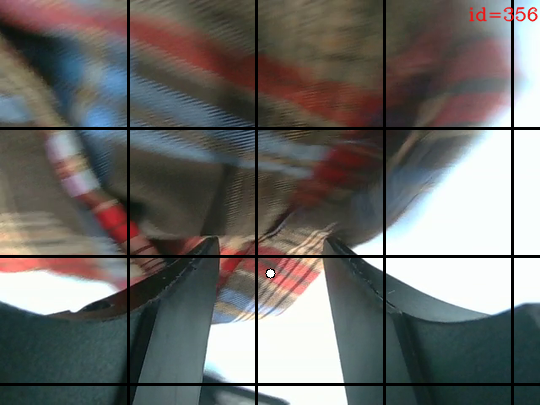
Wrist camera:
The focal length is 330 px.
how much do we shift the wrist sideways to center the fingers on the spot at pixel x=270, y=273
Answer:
1 millimeter to the right
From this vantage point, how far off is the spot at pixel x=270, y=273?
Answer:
165 millimeters
